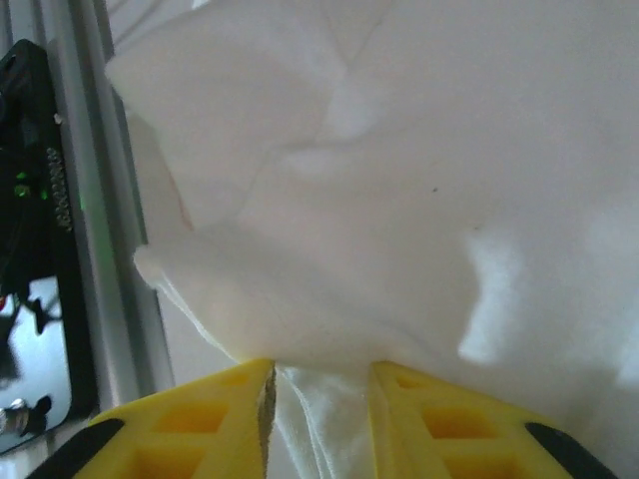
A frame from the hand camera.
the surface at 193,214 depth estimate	139 mm.
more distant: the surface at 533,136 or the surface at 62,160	The surface at 62,160.
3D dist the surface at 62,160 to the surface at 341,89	145 mm.
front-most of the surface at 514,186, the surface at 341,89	The surface at 514,186.
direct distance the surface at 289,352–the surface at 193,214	64 mm.
